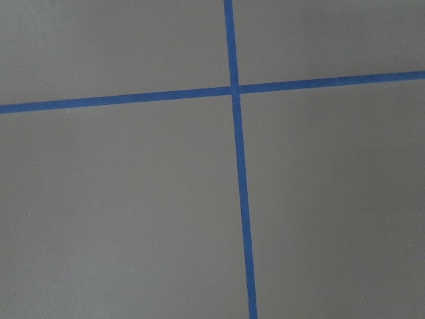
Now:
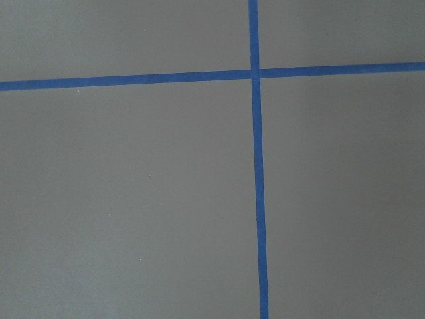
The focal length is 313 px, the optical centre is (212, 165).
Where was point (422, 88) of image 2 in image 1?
[394, 97]
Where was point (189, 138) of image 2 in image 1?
[175, 152]
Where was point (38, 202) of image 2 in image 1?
[33, 218]
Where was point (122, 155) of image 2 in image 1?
[111, 170]
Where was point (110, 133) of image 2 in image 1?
[100, 150]
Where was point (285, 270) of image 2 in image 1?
[272, 275]
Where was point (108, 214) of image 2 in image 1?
[100, 228]
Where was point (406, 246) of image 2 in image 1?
[387, 249]
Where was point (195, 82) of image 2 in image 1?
[178, 99]
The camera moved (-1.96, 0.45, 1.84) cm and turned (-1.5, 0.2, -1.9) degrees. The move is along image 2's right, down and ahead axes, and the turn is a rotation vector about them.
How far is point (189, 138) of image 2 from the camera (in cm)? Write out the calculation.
Same point in image 1: (175, 152)
Lens distortion: small
Corrected for the turn = (175, 152) rotated by (1.5, -0.2, 1.9) degrees = (174, 143)
Disparity in x = 174 − 189 = -15 px
Pixels from centre = 174 − 212 = -38 px
Depth = (focal length × move right − pixels from centre × move ahead) ÷ disparity = (313 × (-1.96) − (-38) × 1.84) ÷ (-15) = (-613.48 − (-69.92)) ÷ (-15) = -543.56 ÷ (-15) = 36.2 cm
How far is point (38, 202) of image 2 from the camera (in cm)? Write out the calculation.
Same point in image 1: (33, 218)
Lens distortion: small
Corrected for the turn = (33, 218) rotated by (1.5, -0.2, 1.9) degrees = (31, 204)
Disparity in x = 31 − 38 = -7 px, too small to triangulate
Depth ≈ 36.8 cm
